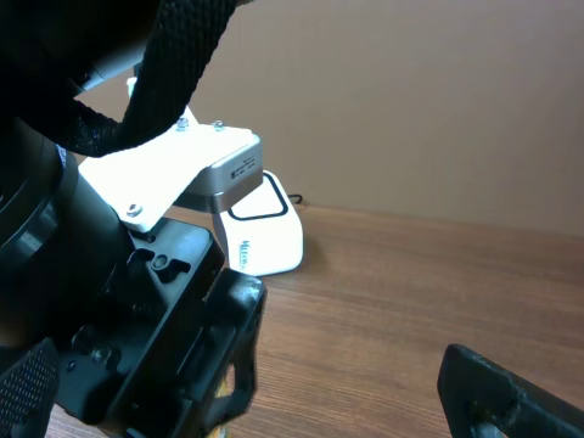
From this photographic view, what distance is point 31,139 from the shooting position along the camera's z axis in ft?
0.309

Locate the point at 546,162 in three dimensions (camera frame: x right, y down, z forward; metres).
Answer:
(0.336, -0.075, 0.560)

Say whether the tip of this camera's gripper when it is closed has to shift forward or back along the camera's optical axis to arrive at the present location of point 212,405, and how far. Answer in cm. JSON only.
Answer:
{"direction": "forward", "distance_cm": 3.4}

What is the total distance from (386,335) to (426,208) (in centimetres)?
28.9

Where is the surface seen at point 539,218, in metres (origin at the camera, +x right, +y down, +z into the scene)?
(0.348, -0.001, 0.597)

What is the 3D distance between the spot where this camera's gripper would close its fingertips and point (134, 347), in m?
0.041

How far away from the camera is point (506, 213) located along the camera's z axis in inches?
23.68

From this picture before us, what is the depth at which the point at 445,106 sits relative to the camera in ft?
1.797

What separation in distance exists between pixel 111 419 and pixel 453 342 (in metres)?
0.347

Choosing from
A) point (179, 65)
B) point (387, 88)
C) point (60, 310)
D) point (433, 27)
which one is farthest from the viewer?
point (387, 88)

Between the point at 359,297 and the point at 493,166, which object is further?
the point at 493,166

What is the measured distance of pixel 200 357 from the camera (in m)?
0.128

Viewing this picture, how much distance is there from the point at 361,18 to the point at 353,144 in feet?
0.543

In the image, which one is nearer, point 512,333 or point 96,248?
point 96,248

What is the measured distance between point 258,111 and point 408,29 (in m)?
0.225

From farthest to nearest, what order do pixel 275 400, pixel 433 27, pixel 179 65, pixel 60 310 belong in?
pixel 433 27 > pixel 275 400 > pixel 60 310 > pixel 179 65

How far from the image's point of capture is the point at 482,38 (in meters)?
0.505

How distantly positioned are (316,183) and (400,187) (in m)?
0.125

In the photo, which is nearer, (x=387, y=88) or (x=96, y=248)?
(x=96, y=248)

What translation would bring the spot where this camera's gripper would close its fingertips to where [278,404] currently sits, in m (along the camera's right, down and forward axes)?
(-0.001, 0.107, 0.208)

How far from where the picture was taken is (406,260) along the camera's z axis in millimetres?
508

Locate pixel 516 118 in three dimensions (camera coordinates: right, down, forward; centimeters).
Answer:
(28.8, -13.0, 54.1)

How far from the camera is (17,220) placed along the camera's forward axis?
3.62 inches

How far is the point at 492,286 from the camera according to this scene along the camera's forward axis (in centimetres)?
47.0

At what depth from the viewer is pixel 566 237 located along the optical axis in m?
0.592

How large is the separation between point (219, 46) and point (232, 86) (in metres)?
0.058

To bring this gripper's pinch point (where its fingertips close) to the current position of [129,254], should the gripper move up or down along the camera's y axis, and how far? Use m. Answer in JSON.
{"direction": "up", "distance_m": 0.022}
